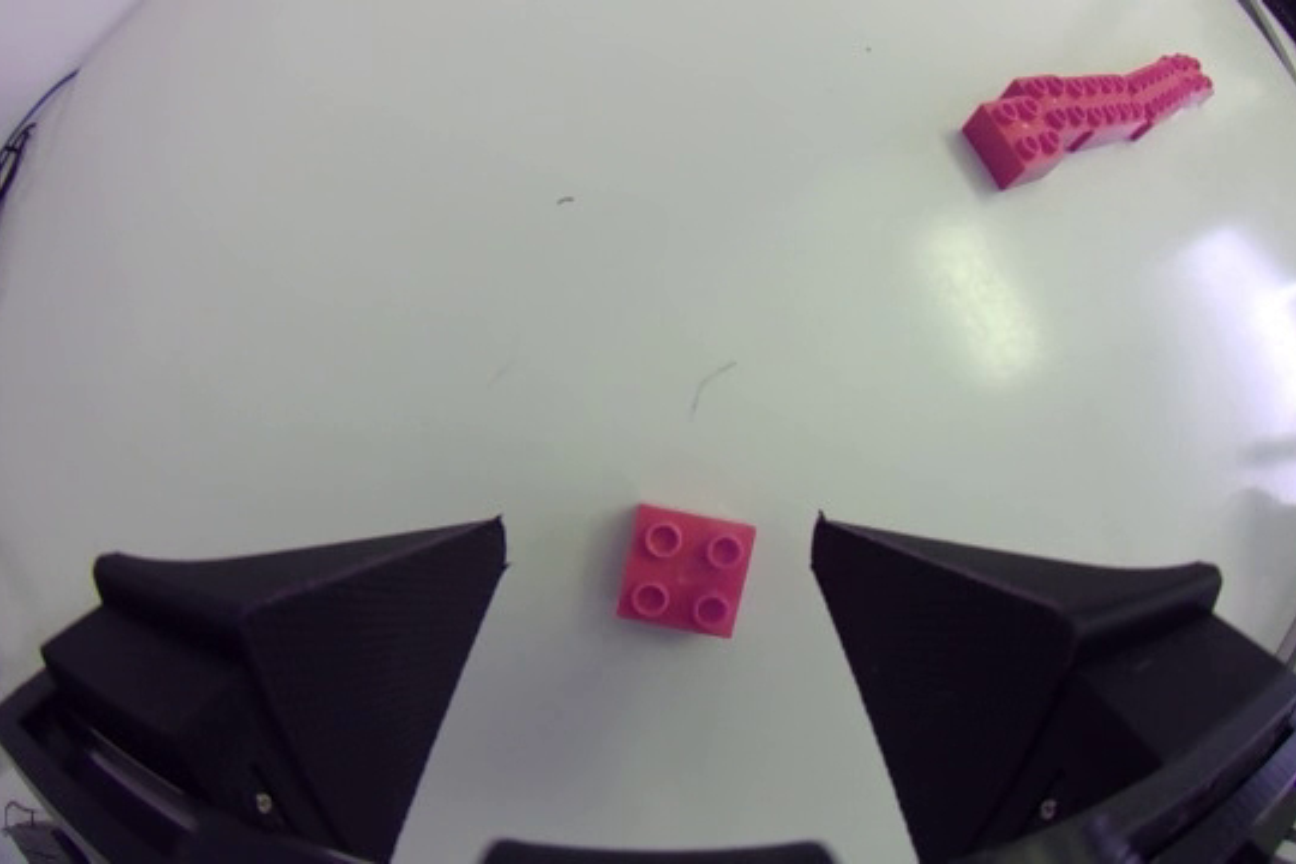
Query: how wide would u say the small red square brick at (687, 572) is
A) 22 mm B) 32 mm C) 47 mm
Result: B) 32 mm
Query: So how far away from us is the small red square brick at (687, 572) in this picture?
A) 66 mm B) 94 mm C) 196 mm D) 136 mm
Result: D) 136 mm
